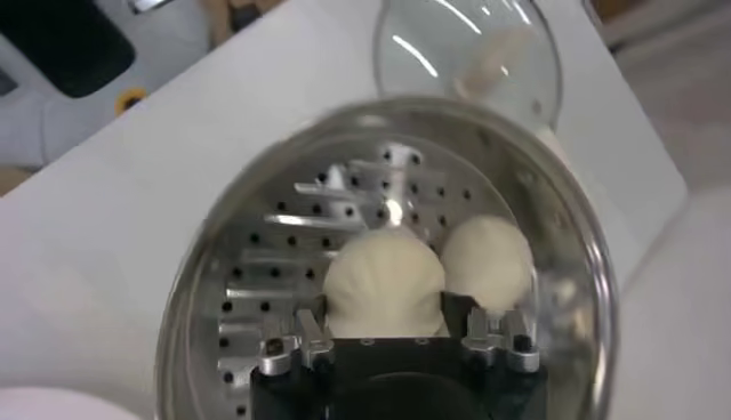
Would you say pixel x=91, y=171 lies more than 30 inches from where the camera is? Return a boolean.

False

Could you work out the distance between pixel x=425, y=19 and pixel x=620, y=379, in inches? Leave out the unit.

20.5

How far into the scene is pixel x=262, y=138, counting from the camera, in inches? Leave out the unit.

15.8

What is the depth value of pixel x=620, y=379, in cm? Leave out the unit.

47.4

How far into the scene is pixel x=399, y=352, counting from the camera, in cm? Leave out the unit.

15.6

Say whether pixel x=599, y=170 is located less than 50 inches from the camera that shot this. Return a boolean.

True

